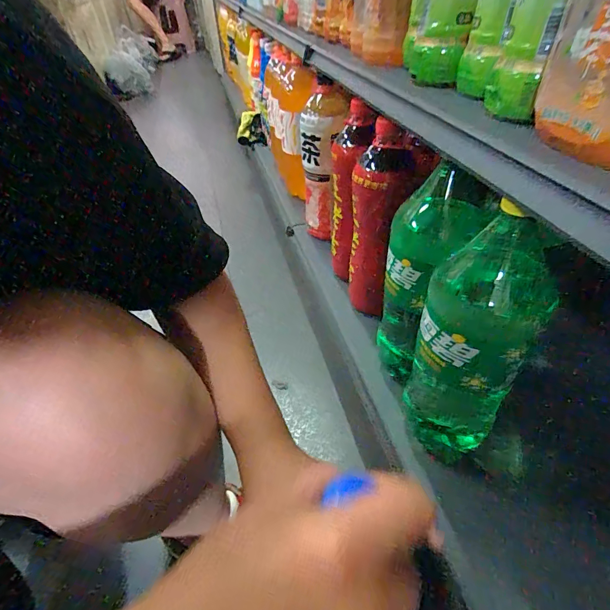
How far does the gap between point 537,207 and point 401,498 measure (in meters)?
0.204

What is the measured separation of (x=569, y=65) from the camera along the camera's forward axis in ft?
0.773

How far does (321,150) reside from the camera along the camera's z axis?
69.9cm

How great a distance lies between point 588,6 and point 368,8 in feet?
1.111

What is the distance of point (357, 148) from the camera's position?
1.875 ft

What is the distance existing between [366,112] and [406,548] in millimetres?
527

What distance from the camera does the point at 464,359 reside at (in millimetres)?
333

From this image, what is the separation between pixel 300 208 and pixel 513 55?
28.56 inches

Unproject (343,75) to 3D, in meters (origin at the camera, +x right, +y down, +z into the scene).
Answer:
(0.055, -0.332, 0.537)

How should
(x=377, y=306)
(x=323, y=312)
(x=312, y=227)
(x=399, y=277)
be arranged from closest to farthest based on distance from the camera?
(x=399, y=277) → (x=377, y=306) → (x=323, y=312) → (x=312, y=227)

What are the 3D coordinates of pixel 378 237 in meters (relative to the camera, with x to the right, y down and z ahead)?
(0.111, -0.103, 0.564)

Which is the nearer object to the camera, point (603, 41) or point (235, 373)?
point (603, 41)

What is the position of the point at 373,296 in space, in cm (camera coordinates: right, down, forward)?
(11.6, -1.4, 62.9)

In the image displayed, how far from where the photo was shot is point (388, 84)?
0.429m

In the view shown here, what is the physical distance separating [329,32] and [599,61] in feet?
1.905

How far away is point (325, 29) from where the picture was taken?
2.210 feet

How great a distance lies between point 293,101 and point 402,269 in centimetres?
67.6

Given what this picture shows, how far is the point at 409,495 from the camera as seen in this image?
0.479 feet

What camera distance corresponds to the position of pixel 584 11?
8.55 inches

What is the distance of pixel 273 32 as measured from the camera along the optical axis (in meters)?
0.903

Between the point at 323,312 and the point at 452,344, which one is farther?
the point at 323,312

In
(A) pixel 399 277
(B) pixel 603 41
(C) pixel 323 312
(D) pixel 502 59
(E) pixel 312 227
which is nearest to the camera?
(B) pixel 603 41

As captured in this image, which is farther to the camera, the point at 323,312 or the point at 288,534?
the point at 323,312
